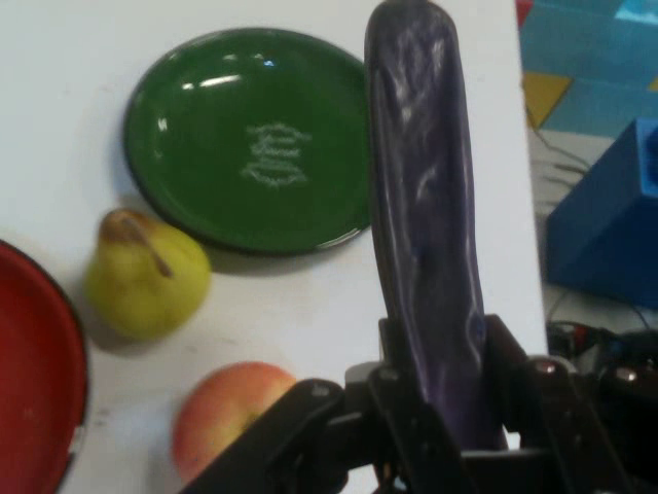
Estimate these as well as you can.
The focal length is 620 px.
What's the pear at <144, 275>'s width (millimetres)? About 72 millimetres.
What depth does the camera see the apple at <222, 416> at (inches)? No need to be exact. About 13 inches.
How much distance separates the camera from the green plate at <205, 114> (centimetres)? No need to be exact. About 51 centimetres.
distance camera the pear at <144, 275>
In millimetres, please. About 367 millimetres.
